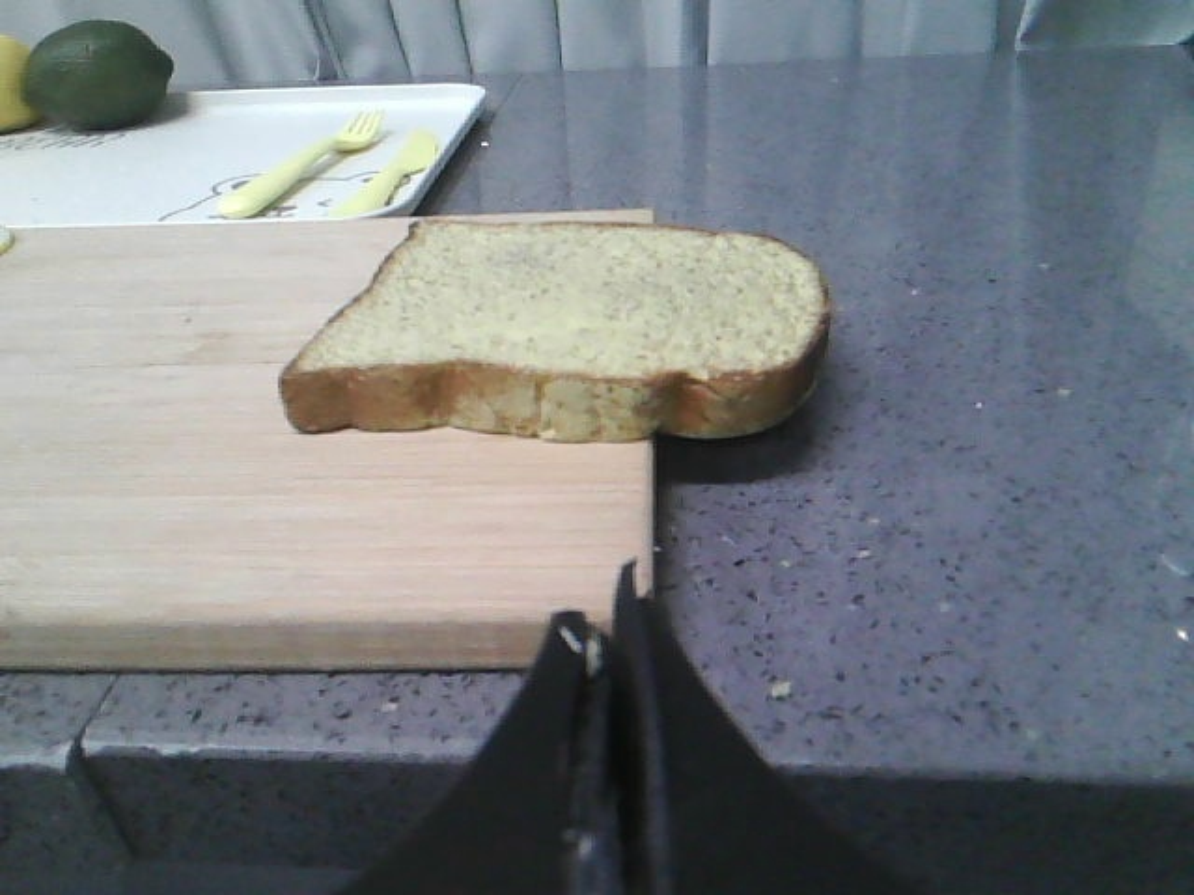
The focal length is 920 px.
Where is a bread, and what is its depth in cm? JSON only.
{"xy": [549, 330], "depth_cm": 25.8}
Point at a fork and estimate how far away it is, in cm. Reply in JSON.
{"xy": [359, 135], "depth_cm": 53.4}
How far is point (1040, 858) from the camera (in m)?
0.17
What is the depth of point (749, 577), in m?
0.21
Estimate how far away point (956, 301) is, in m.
0.33
